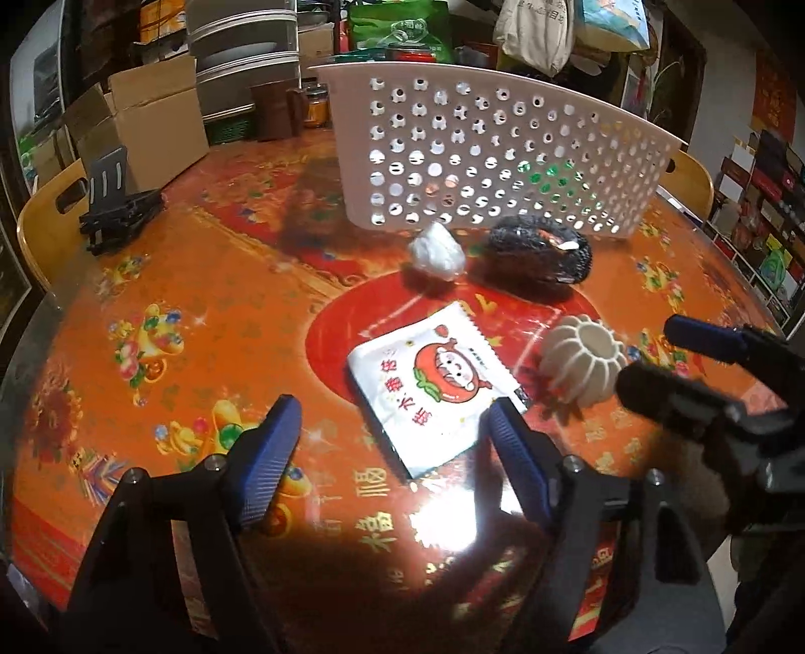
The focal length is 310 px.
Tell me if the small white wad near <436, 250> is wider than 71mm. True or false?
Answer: false
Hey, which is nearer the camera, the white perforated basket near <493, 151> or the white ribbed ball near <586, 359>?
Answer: the white ribbed ball
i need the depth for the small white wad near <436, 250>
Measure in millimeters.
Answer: about 170mm
